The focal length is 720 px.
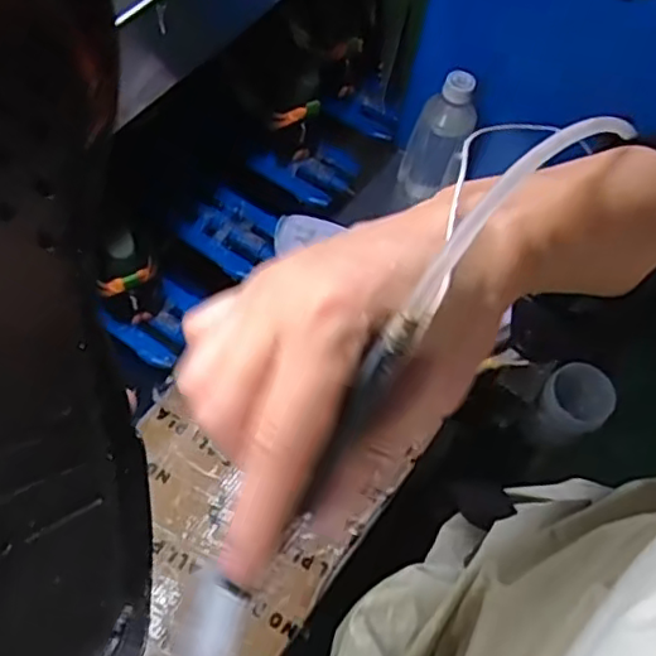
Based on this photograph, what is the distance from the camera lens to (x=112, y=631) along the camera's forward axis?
279 millimetres

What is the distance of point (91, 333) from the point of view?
10.64 inches

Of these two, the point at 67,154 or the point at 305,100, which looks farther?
the point at 305,100

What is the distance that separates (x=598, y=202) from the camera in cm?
27.7

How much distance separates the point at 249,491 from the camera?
0.734 feet

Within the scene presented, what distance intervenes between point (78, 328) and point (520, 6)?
0.624 m

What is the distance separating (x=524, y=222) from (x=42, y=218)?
0.171 m

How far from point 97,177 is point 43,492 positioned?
0.118 metres

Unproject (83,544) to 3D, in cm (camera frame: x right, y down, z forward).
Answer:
(-9.4, 8.3, 27.8)

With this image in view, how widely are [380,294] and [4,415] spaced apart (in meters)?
0.136

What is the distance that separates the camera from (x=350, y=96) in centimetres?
100.9

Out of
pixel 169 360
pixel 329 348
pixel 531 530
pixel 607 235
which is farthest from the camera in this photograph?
pixel 169 360

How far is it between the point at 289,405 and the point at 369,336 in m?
0.032

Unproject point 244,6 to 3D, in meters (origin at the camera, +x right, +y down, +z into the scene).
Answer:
(-0.102, -0.388, 0.846)

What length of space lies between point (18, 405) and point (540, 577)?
24.1 cm

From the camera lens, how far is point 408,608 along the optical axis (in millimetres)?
367

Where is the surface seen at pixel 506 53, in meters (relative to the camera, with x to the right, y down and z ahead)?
(0.198, -0.306, 0.794)

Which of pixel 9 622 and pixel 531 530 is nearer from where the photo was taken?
pixel 9 622

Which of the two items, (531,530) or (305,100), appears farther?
(305,100)

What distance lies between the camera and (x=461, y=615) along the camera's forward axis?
0.359m

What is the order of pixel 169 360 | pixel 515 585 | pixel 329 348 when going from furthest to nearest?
1. pixel 169 360
2. pixel 515 585
3. pixel 329 348

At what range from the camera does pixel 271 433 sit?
218 mm

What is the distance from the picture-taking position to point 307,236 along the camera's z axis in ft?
2.643
